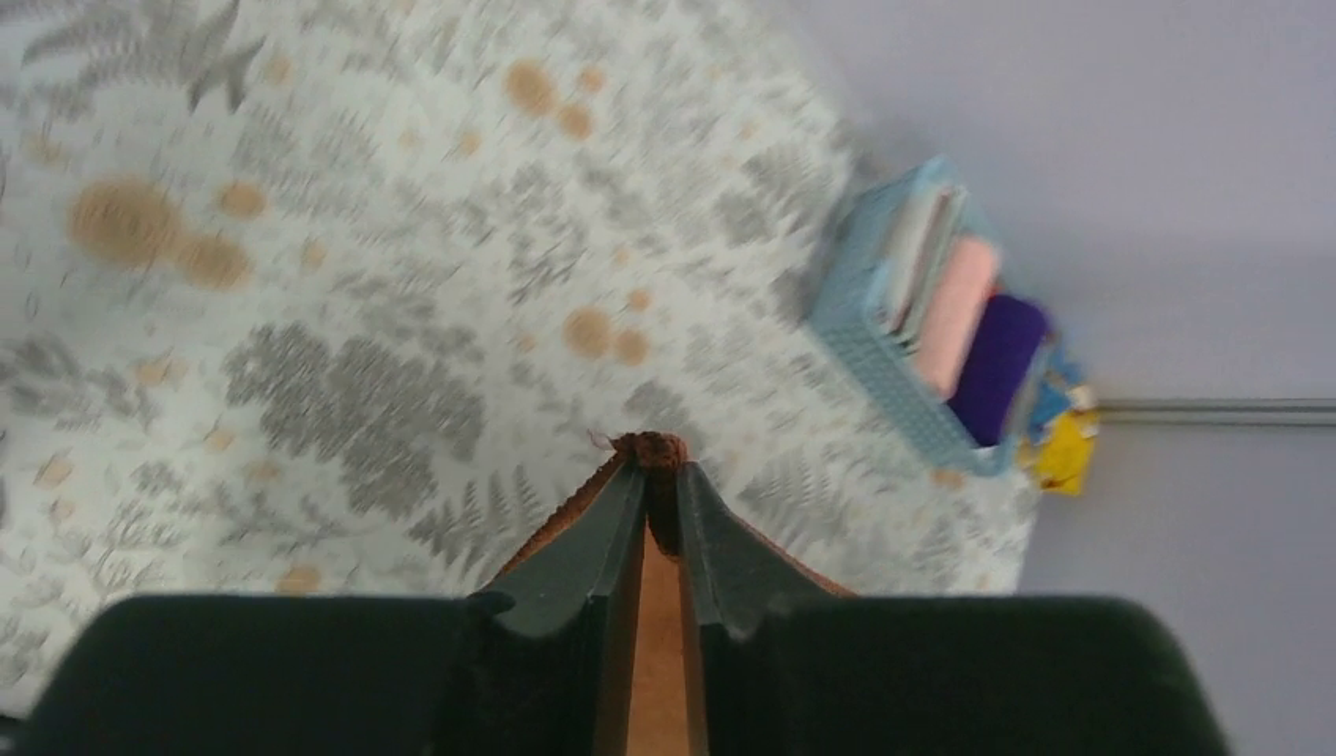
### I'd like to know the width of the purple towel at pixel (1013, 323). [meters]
The purple towel at pixel (1013, 323): about 0.063 meters.

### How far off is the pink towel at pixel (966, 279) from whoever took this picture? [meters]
Close to 0.692 meters.

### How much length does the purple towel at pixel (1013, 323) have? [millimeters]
145 millimeters.

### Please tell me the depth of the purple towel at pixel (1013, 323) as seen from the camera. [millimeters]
684 millimeters from the camera.

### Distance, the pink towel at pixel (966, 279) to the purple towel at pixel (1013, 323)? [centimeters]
roughly 6.5 centimeters

